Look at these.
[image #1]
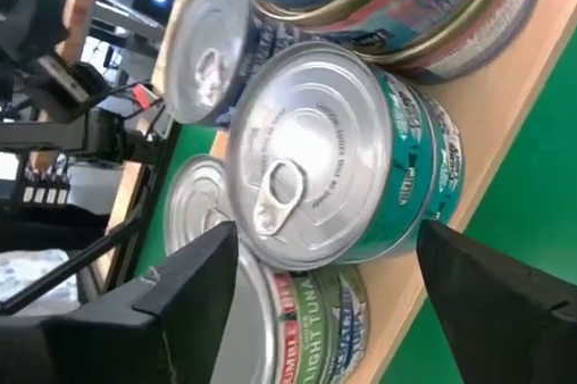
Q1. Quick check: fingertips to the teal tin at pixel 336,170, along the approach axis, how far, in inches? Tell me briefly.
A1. Something like 1.0 inches.

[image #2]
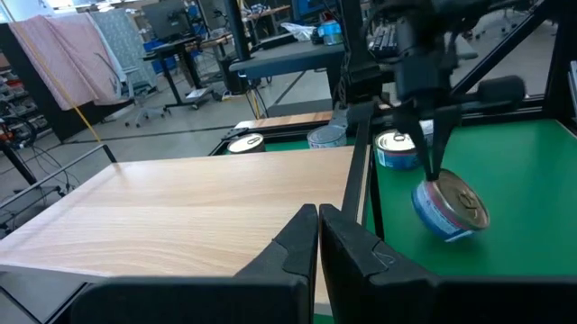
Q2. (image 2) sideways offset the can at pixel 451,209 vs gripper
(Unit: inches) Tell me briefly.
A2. It comes to 6.8 inches right.

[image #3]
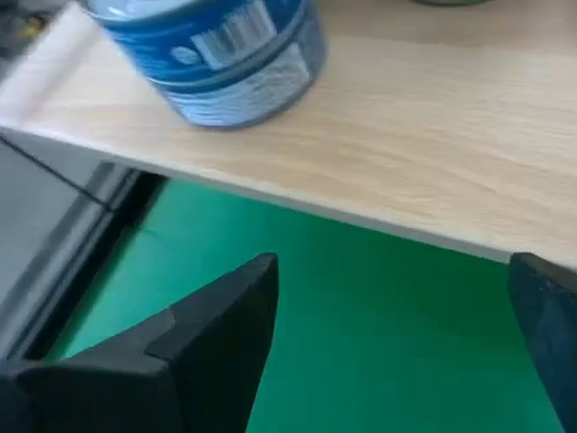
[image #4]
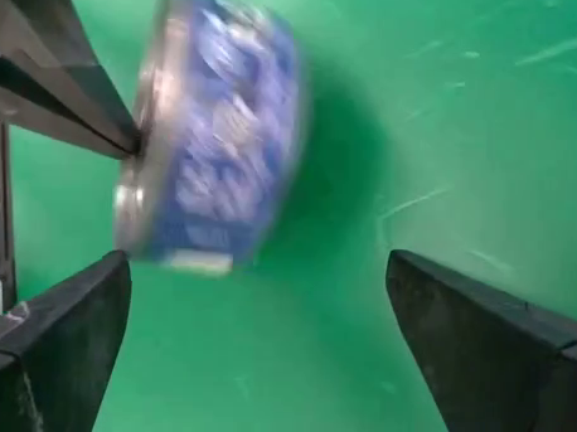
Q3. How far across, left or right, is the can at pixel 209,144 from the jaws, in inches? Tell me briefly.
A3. Should be 0.6 inches left.

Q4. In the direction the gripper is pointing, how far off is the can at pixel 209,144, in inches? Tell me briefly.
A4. Roughly 0.5 inches ahead of the tips.

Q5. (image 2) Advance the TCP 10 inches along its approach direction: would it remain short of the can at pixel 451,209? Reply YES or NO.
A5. NO

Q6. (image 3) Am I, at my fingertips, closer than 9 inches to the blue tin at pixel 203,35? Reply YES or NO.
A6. YES

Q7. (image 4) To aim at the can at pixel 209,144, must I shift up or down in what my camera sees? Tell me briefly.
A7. Move the hand up.

